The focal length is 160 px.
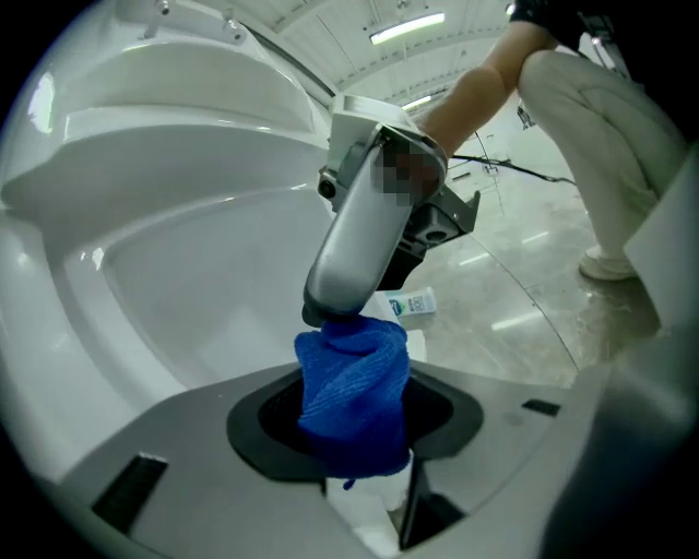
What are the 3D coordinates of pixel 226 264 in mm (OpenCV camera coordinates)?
(-197, -22, 226)

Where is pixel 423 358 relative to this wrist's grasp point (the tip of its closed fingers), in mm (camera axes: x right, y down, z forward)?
(119, 88, 150)

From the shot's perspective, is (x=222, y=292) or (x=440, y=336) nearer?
(x=222, y=292)

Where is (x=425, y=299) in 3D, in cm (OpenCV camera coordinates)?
(18.7, 5.3, 39.1)

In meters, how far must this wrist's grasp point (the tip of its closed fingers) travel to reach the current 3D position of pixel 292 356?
0.23

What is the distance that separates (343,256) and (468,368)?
0.31 m

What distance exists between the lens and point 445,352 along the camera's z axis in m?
0.29

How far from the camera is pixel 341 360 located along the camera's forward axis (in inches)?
3.35

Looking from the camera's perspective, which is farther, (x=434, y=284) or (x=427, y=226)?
(x=434, y=284)

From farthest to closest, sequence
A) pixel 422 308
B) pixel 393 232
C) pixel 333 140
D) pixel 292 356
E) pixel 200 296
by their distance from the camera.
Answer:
pixel 422 308 → pixel 292 356 → pixel 200 296 → pixel 333 140 → pixel 393 232

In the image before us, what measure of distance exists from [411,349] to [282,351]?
0.23m

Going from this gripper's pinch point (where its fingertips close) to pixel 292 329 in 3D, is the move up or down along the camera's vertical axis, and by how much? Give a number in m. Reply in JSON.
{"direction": "down", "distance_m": 0.043}

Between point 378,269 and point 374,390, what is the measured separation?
2.45 inches

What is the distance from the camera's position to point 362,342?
0.09 meters

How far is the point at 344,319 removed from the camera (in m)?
0.09

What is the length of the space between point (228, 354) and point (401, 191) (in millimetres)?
284

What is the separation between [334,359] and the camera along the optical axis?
8.6 cm

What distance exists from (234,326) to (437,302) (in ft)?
1.52

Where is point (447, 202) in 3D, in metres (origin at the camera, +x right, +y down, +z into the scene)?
(0.076, -0.060, 0.112)

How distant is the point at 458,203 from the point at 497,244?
588 millimetres

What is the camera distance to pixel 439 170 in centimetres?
9.2

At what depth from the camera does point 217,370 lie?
0.17 metres

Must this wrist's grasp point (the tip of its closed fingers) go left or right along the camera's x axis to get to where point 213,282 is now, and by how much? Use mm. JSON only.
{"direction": "left", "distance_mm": 212}

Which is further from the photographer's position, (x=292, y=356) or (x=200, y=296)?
(x=292, y=356)

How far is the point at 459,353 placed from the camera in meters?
0.27

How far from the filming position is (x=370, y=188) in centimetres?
7.7

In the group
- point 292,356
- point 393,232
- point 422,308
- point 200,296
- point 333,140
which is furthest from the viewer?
point 422,308
